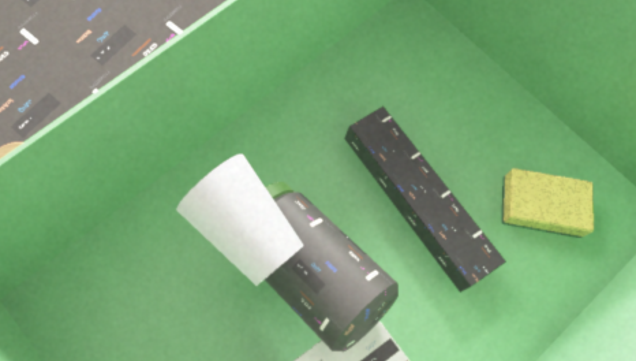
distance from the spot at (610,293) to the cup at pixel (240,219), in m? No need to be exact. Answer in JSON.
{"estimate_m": 0.40}
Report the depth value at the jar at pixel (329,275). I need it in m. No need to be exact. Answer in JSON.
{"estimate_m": 0.50}
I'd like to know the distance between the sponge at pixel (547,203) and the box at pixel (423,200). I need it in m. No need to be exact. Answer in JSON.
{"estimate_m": 0.13}
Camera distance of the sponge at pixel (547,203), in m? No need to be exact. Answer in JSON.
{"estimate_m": 0.68}
